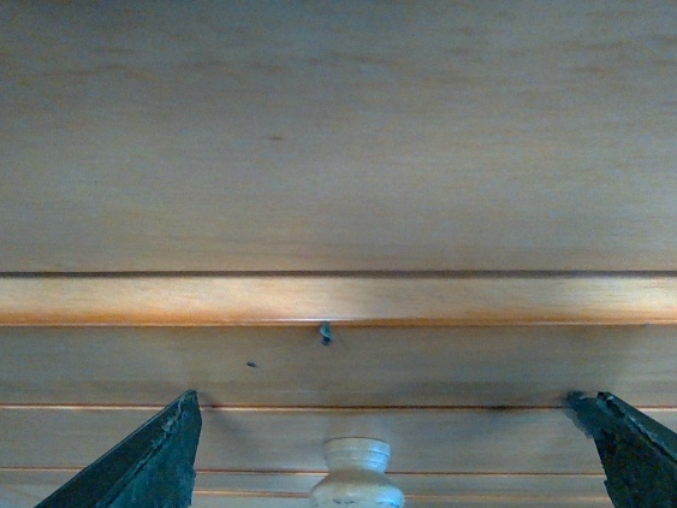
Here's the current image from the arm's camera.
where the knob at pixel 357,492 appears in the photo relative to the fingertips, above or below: below
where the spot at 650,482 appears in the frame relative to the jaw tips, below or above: below
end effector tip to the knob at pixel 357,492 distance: 1 in
